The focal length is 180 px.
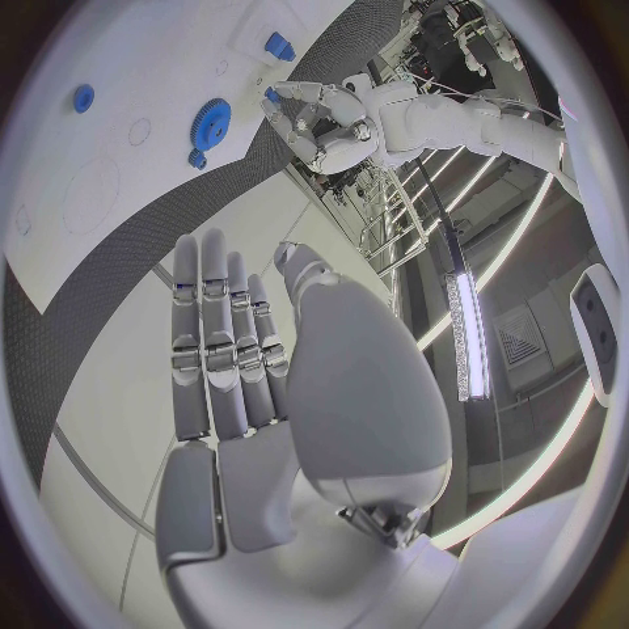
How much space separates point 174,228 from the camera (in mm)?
254

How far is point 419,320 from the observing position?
1.985 m

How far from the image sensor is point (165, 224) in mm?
220

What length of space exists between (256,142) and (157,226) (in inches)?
9.64

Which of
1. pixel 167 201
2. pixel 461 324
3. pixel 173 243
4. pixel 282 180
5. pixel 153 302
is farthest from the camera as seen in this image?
pixel 282 180

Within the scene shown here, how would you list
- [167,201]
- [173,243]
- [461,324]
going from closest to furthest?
[167,201], [173,243], [461,324]

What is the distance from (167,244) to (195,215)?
3.12 inches

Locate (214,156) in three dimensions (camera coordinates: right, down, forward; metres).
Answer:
(-0.153, -0.204, 0.218)

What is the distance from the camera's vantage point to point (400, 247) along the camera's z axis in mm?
2547

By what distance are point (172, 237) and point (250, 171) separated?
0.256m

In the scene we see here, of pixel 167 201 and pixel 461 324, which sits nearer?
pixel 167 201

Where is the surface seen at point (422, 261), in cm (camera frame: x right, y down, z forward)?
(170.8, -62.8, 227.4)

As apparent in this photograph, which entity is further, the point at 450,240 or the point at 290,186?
the point at 290,186

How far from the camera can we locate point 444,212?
514 mm

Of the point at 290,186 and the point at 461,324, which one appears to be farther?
the point at 290,186

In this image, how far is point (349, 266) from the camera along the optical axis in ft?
3.702

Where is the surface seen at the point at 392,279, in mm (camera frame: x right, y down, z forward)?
(1151, -373, 2244)

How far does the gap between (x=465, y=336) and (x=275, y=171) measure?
0.829 metres

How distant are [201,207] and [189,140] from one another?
6.65 inches

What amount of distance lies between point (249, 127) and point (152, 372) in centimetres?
98.1

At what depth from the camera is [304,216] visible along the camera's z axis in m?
1.011

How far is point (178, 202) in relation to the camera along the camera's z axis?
21.7 cm

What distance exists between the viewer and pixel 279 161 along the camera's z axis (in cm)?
54.4
